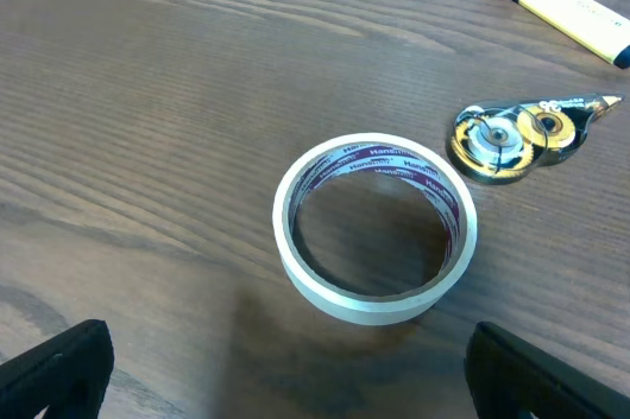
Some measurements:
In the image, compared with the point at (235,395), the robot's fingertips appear higher.
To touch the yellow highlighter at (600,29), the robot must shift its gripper 19.2 centimetres to the right, 6.7 centimetres up and 18.7 centimetres forward.
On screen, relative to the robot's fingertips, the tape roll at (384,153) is higher.
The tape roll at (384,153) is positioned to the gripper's right.
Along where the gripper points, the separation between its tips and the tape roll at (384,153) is 11.8 centimetres.
